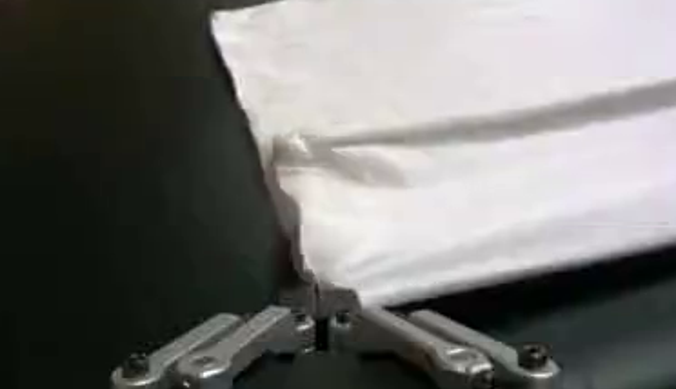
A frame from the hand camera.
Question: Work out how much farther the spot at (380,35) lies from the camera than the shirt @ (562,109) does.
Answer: My estimate is 10.1 cm.

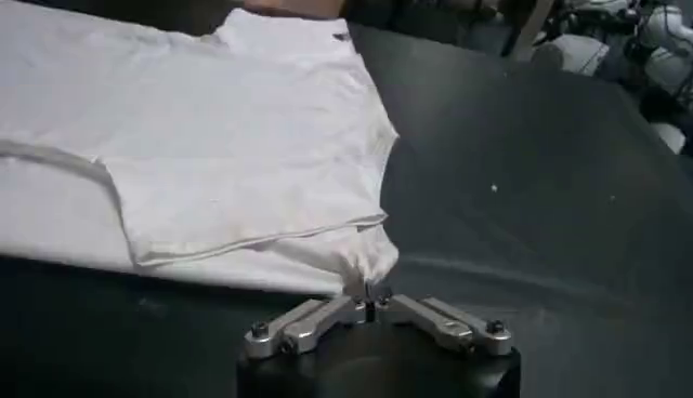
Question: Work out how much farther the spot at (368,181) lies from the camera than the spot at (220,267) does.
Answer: My estimate is 8.5 cm.

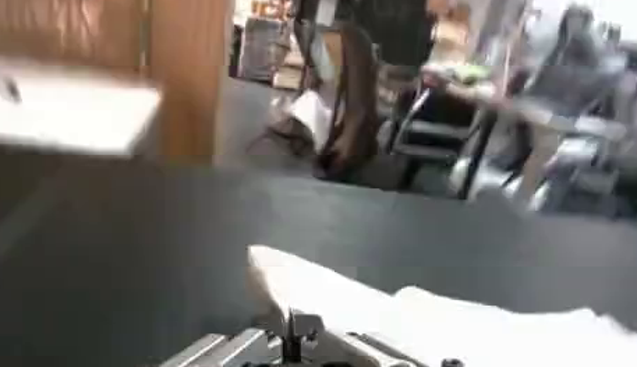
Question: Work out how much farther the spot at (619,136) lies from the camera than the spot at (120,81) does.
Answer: My estimate is 69.2 cm.

